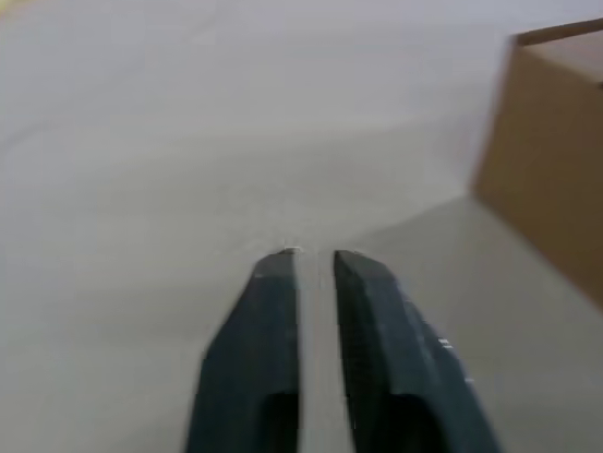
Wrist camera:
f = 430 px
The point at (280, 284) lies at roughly 3 inches from the camera.
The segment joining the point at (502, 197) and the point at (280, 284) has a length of 5 inches.
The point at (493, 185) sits 7 inches from the camera.
